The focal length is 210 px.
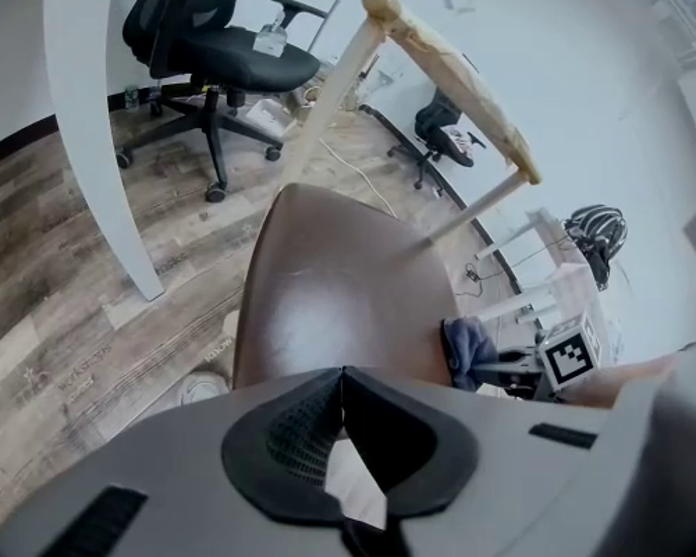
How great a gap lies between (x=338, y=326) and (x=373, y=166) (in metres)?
1.475

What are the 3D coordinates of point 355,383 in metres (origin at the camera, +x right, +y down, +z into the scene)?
(0.004, 0.050, 0.093)

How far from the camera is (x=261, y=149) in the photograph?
863mm

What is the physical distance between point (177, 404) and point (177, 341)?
15.7 centimetres

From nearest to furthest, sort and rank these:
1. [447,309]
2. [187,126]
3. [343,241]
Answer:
[343,241], [447,309], [187,126]

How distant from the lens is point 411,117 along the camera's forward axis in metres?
1.889

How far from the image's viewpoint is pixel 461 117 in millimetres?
1630

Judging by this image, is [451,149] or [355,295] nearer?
[355,295]

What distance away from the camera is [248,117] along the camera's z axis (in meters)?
0.905

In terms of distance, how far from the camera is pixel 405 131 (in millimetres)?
2007

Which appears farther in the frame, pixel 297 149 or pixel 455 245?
pixel 455 245

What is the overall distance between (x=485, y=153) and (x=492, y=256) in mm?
1122

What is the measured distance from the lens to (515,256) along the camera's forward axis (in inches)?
80.62

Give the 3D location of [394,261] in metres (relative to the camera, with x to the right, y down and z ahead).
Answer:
(0.078, -0.029, 0.344)

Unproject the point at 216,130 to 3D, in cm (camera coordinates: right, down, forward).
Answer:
(-48.0, -54.3, 58.8)

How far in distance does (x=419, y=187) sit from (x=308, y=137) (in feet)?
5.577

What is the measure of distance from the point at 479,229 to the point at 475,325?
7.731ft

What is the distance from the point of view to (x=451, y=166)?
1978 mm

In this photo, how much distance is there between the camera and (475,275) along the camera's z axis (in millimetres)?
1605

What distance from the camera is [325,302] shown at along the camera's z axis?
0.240 m

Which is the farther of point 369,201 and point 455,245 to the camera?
point 455,245

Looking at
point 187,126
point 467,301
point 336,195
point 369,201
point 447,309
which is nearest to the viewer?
point 336,195

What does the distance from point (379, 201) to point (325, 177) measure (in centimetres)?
37.6
